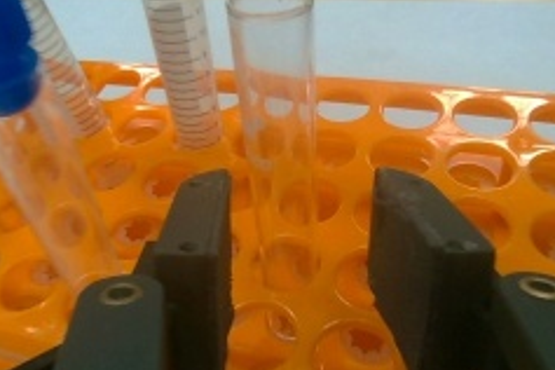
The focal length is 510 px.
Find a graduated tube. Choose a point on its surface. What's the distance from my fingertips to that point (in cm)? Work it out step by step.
Where the fingertips would meet: at (303, 256), depth ≈ 11.2 cm
Graduated tube: at (172, 43), depth ≈ 14.1 cm
Forward = object depth - fingertip depth = 14.1 - 11.2 = 2.9 cm
Right of the fingertips ≈ -3.4 cm
Down from the fingertips ≈ -5.7 cm
Total distance = √(forward² + right² + down²) = √(2.9² + (-3.4)² + (-5.7)²) = 7.2 cm
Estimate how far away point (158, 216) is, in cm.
15.0
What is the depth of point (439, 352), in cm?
8.0
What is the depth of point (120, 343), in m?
0.06
